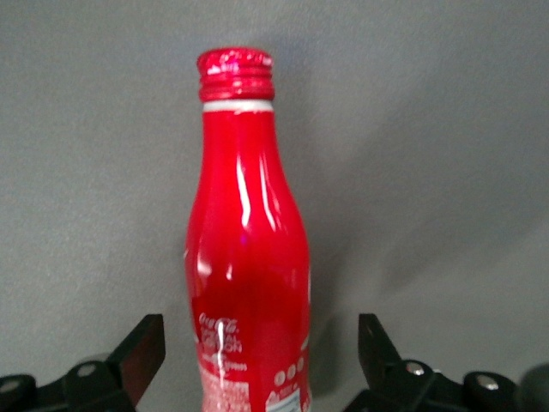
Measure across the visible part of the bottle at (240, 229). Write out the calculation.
Actual span ≈ 4.2 cm
Endpoints: (187, 229), (304, 229)
Span in the image = 304 − 187 = 117 px
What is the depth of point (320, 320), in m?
0.171
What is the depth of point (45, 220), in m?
0.154
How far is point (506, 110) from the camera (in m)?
0.154
